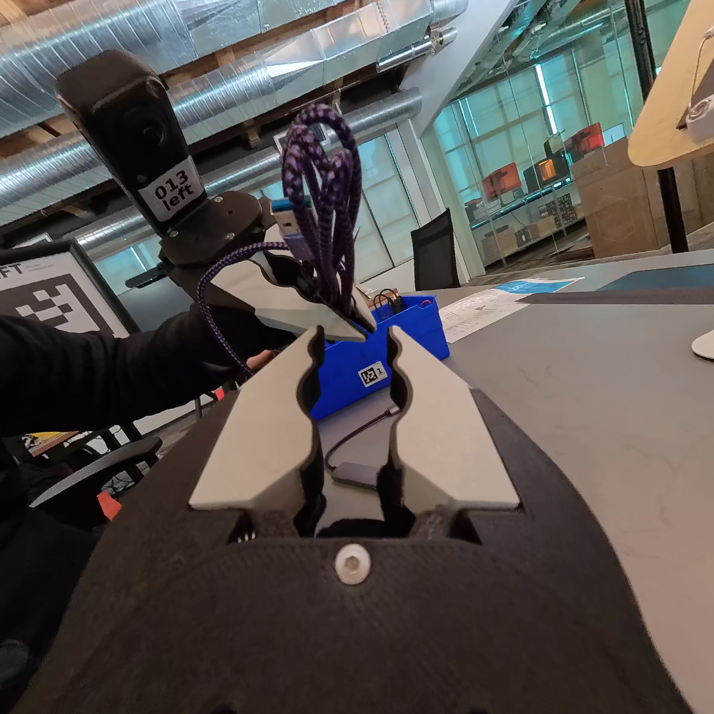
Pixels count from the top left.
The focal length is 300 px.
### How far is the surface at column 597, row 449 from where the picture was taken, in millimetres? Number only.
210

### Estimate how far from the lens the surface at column 346, row 399 is. (in millimetres) Number only.
487

### How far off is the surface at column 346, row 399 from the surface at column 709, row 226, in millimetres? Number only.
3784

### Depth to the surface at column 662, row 399, please. (in millimetres) Number only.
225

### The surface at column 173, row 440 or the surface at column 175, row 194: which one is farther away from the camera?
surface at column 173, row 440

### quick q: the surface at column 709, row 226 under 6000 mm from the cam? Yes or no?
yes

### From the surface at column 173, row 440, how far is the surface at column 597, row 449, in millimetres? Number only.
4456

